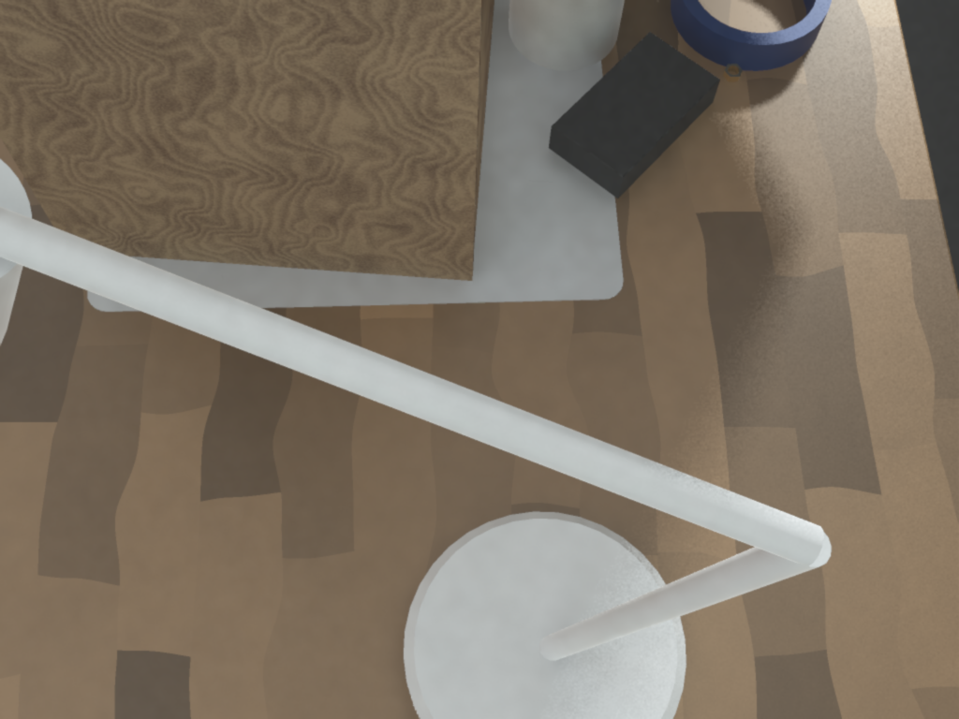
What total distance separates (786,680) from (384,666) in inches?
7.57

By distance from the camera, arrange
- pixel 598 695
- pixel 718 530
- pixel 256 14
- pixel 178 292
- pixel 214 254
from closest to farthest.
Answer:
pixel 178 292
pixel 718 530
pixel 256 14
pixel 598 695
pixel 214 254

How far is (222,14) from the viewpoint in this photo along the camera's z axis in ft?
1.518

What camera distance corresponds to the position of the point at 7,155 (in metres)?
0.677

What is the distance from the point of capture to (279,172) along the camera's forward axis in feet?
1.847

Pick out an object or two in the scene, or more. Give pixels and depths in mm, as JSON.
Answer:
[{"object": "box", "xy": [633, 114], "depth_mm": 669}]

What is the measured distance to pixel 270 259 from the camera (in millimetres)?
643

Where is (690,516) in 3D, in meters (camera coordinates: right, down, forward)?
(0.058, 0.043, 0.321)

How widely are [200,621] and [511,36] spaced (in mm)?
387

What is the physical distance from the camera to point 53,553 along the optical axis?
581 millimetres

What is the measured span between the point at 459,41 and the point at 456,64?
1.4 cm

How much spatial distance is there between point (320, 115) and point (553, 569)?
23.8cm

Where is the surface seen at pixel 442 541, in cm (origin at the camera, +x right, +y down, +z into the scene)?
(-1.8, 9.1, 58.8)

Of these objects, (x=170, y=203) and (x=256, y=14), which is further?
(x=170, y=203)

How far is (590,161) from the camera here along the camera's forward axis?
663mm

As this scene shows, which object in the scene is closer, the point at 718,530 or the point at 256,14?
the point at 718,530

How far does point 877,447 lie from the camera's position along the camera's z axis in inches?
24.16

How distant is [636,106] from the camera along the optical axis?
2.203 feet
